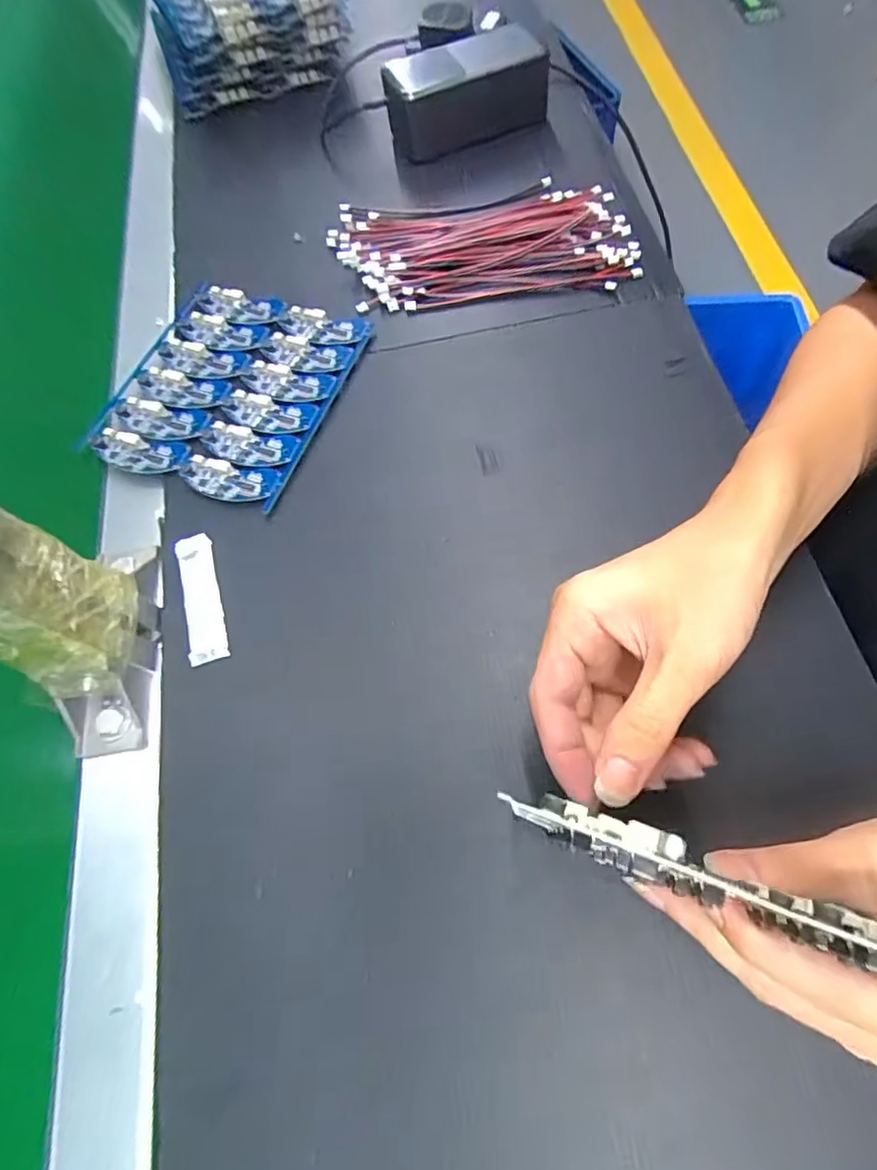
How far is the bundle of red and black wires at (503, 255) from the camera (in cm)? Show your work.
Edges: (340, 263), (633, 229)
Physical span ≈ 21.9 cm
Span in the image = √((633 - 340)² + (263 - 229)²) = 295 px
Focal length ≈ 580 px
Distance = focal length × physical span / span in the image = 580 × 21.9 / 295 = 43.1 cm
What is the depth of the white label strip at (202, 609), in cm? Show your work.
Edges: (192, 536), (210, 663)
Physical span ≈ 7.2 cm
Span in the image = √((210 - 192)² + (663 - 536)²) = 128 px
Distance = focal length × physical span / span in the image = 580 × 7.2 / 128 = 32.6 cm
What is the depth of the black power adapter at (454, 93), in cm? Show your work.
Edges: (388, 117), (549, 68)
Physical span ≈ 13.7 cm
Span in the image = √((549 - 388)² + (117 - 68)²) = 168 px
Distance = focal length × physical span / span in the image = 580 × 13.7 / 168 = 47.3 cm
